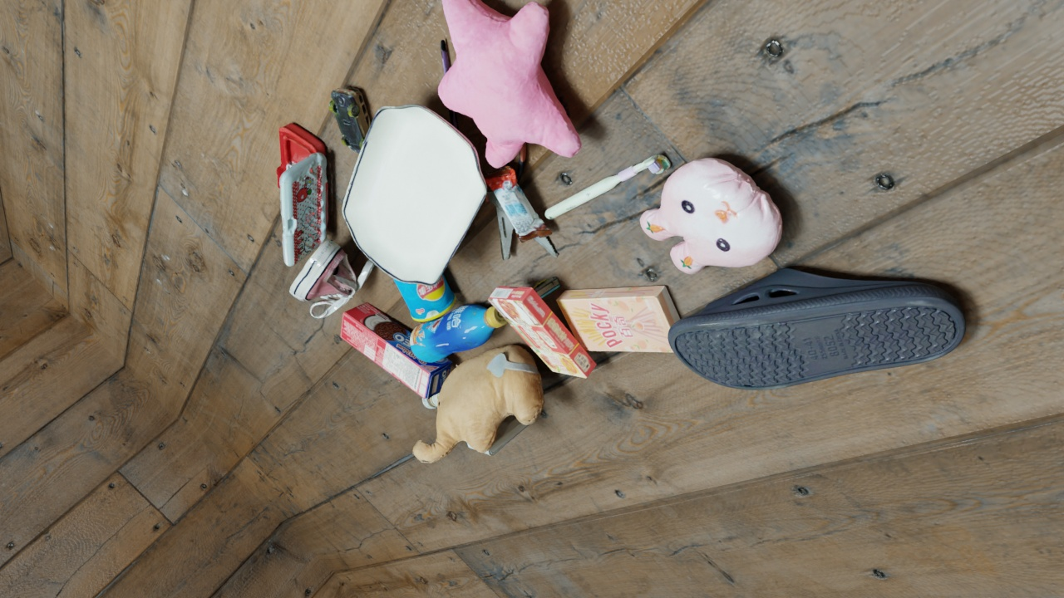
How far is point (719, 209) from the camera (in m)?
0.732
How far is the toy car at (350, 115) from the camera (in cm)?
99.1
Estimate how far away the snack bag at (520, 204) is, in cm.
89.5
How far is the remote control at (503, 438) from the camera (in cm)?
116.8
